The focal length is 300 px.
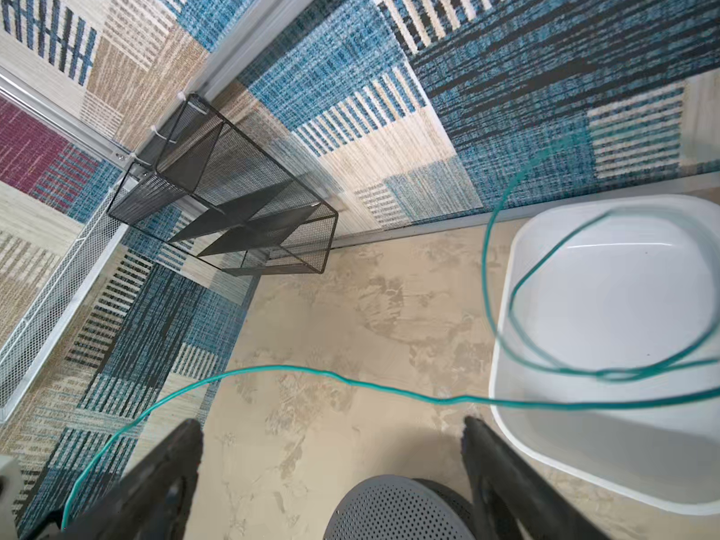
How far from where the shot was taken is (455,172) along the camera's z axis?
468mm

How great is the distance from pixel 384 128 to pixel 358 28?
5.00 inches

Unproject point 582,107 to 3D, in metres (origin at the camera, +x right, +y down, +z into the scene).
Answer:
(0.237, -0.164, 0.348)

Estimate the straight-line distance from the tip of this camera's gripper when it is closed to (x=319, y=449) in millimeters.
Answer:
447

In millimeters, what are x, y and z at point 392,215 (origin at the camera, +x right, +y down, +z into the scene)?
(60, -99, 596)

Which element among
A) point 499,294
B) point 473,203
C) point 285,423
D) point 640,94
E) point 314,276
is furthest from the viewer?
point 314,276

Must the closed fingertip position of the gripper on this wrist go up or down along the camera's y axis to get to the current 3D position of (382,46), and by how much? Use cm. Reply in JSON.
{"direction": "up", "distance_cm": 28.2}

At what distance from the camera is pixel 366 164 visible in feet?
1.642

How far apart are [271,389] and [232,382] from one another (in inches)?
6.05

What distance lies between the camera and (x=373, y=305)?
54.7cm

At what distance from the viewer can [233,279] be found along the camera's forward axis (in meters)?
0.855

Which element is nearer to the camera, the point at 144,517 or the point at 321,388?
the point at 144,517

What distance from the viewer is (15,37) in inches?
16.46

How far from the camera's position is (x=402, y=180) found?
51.2 centimetres

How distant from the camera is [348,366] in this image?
1.705 ft

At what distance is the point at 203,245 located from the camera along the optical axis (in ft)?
2.596

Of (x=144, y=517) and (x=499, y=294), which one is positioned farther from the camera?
(x=499, y=294)

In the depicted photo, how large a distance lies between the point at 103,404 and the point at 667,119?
0.999 meters

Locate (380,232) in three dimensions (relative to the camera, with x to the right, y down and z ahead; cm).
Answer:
(4.0, -7.3, 63.6)

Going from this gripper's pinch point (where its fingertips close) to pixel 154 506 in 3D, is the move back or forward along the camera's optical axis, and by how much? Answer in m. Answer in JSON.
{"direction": "back", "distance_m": 0.027}

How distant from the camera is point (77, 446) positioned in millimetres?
574

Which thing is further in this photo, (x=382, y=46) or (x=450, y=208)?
(x=450, y=208)

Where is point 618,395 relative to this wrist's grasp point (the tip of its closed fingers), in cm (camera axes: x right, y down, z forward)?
(25.4, 6.2, 22.0)

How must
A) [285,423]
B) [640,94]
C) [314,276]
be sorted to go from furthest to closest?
[314,276] > [285,423] > [640,94]

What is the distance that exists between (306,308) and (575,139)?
1.687 ft

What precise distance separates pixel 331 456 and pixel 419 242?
0.355 meters

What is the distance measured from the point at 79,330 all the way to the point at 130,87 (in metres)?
0.470
